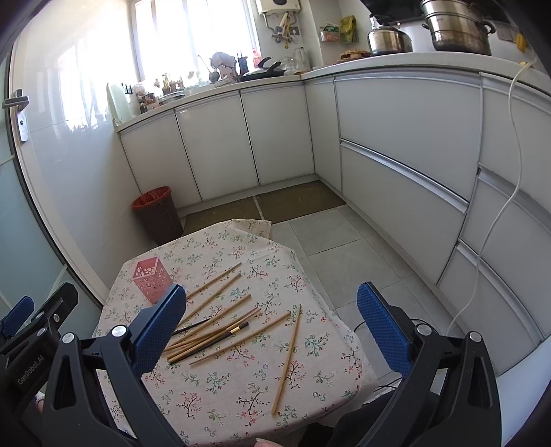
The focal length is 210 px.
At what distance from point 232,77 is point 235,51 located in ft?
1.164

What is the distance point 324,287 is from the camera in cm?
76.9

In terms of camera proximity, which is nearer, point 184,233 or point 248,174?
point 184,233

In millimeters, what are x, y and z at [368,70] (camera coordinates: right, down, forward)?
(345, -565, 547)

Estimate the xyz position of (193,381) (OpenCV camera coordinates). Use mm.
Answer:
(-154, 301, 311)

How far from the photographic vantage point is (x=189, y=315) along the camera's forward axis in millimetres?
448

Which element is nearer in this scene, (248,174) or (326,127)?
(326,127)

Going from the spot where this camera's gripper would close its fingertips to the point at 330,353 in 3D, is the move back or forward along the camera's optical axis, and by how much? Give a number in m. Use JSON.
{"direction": "forward", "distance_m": 0.199}

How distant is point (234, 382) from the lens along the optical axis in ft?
1.009

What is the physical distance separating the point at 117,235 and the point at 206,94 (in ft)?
3.011

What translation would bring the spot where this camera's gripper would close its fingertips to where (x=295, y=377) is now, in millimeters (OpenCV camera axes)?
(41, 226, 175)

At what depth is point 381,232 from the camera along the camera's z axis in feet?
2.995

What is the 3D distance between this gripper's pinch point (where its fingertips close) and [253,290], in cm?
38.2

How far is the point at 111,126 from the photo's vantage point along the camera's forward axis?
0.887 metres

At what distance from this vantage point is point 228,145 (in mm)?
1225

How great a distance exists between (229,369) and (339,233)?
2.740ft

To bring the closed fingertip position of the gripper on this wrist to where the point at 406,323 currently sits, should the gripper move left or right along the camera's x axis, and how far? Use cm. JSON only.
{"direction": "right", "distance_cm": 5.7}

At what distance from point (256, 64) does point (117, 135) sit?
4.039 ft

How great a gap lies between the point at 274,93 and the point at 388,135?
31.50 inches

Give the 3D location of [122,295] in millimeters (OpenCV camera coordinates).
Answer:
(-478, 218, 530)

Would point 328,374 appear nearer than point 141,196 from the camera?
Yes

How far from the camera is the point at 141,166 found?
3.754 ft

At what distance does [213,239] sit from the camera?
678mm

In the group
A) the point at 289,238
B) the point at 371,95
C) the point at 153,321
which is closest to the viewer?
the point at 153,321

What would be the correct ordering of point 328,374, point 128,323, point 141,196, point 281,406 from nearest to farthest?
point 281,406
point 328,374
point 128,323
point 141,196

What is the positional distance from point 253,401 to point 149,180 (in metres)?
1.357

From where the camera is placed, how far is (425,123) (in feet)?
1.408
